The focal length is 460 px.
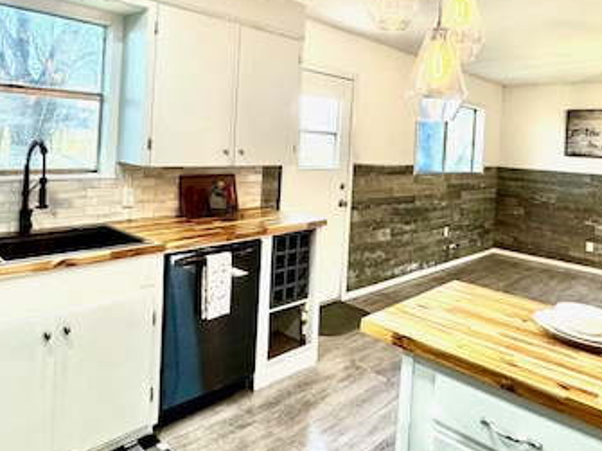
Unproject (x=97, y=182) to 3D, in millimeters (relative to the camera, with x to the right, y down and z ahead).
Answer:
(-1121, -251, 2466)

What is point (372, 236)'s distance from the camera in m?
4.58

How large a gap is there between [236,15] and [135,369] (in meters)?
1.96

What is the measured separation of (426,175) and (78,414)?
411cm

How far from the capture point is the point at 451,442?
4.78 feet

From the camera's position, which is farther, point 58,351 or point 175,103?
point 175,103

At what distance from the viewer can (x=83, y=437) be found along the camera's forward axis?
211 cm

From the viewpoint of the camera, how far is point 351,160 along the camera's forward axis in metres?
4.12

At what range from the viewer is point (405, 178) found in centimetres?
484

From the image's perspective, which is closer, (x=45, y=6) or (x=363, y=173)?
(x=45, y=6)

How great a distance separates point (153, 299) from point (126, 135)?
2.92 ft

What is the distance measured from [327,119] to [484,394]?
2906 millimetres

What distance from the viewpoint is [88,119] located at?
8.04 ft

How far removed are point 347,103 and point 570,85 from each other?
3595 millimetres

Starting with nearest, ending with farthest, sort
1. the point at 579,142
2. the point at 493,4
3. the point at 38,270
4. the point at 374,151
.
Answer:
the point at 38,270 → the point at 493,4 → the point at 374,151 → the point at 579,142

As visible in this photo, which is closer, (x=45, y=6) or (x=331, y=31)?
(x=45, y=6)

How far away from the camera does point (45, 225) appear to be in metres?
2.30

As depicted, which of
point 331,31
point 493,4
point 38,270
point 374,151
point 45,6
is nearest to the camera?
point 38,270

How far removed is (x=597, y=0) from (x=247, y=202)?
254cm

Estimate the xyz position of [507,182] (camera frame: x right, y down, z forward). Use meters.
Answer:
(2.79, -0.66, 6.54)

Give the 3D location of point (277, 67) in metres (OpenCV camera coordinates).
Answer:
(-0.16, -1.04, 2.86)

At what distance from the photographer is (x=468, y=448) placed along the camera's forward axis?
1431 mm

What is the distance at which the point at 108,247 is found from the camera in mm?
2188
